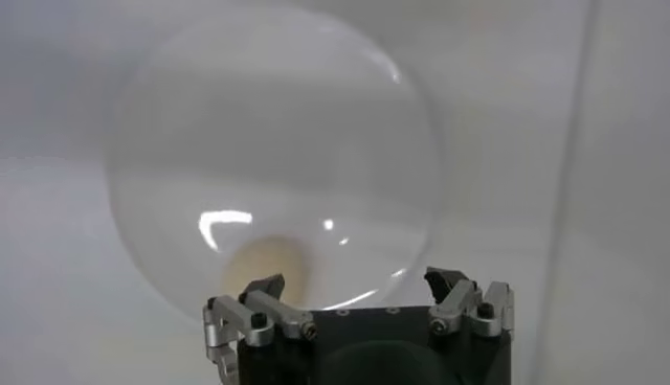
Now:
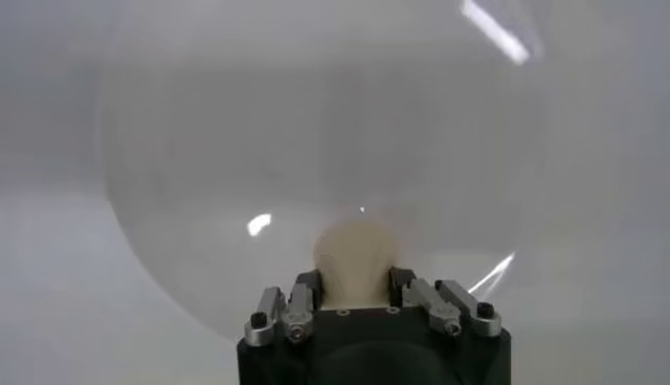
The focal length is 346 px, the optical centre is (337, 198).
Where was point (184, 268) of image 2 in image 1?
[153, 254]
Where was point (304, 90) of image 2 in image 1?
[256, 135]
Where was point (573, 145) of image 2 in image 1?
[457, 195]
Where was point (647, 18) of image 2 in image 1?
[520, 109]
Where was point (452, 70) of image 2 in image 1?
[368, 132]
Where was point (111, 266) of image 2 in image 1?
[99, 246]
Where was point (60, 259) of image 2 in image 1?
[61, 237]
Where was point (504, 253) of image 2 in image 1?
[395, 269]
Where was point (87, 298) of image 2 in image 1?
[77, 268]
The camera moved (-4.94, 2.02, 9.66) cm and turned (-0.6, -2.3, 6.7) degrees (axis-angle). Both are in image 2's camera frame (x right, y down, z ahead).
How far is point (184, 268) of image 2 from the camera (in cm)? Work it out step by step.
Match in image 1: (153, 254)
Lens distortion: small
With the camera's turn undone = (153, 254) rotated by (0.6, 2.3, -6.7) degrees = (178, 269)
Shift in x = 178 − 184 = -6 px, too small to triangulate
Estimated depth ≈ 25.0 cm
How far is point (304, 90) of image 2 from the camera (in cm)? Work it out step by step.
Match in image 1: (256, 135)
Lens distortion: small
With the camera's turn undone = (256, 135) rotated by (0.6, 2.3, -6.7) degrees = (263, 141)
Shift in y = 141 − 90 = 51 px
Pixels from centre = 141 − 198 = -57 px
Depth = (focal length × move down − pixels from centre × move ahead) ÷ shift = (346 × 2.02 − (-57) × 9.66) ÷ 51 = (698.92 − (-550.62)) ÷ 51 = 1249.54 ÷ 51 = 24.5 cm
